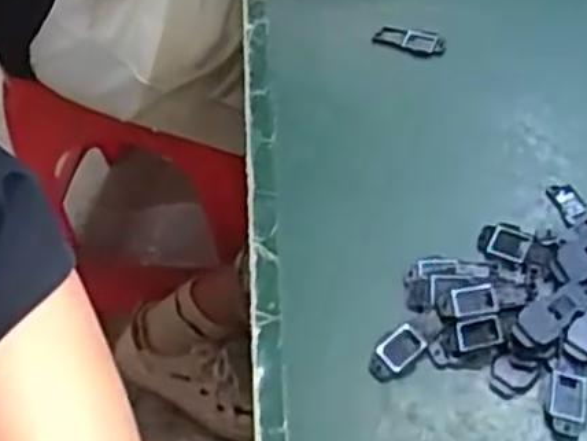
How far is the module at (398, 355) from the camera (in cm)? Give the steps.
Opposite edges: (373, 376), (418, 330)
Real size ≈ 2.6 cm
Size in pixels = √((418 − 373)² + (376 − 330)²) = 64 px
Focal length ≈ 860 px
Distance from the camera = focal length × real size ÷ size in pixels = 860 × 2.6 ÷ 64 = 34.9 cm
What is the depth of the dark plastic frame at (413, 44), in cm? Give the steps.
Opposite edges: (373, 35), (445, 47)
Real size ≈ 4.1 cm
Size in pixels = √((445 − 373)² + (47 − 35)²) = 73 px
Distance from the camera = focal length × real size ÷ size in pixels = 860 × 4.1 ÷ 73 = 48.3 cm
